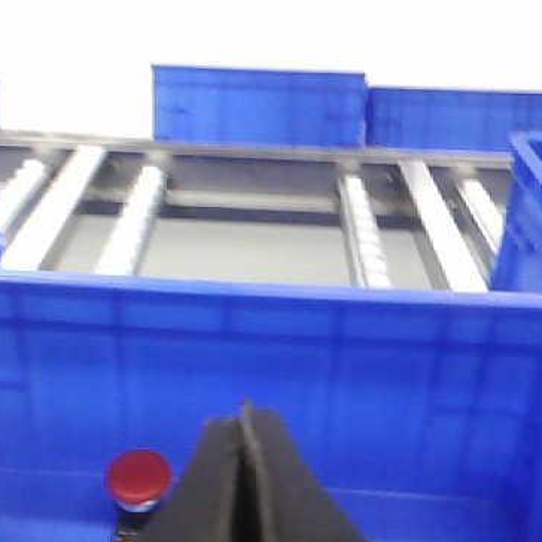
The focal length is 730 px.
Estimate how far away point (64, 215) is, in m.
0.844
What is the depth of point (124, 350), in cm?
45.4
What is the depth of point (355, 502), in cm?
48.7
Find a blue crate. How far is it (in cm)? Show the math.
Position in the image: (218, 106)
Endpoints: (155, 103), (363, 111)
Size in the image = sqrt((363 - 155)^2 + (111 - 103)^2) = 208 px
Real size: about 35.6 cm
Depth = focal length * real size / size in the image = 730 * 35.6 / 208 = 124.9 cm
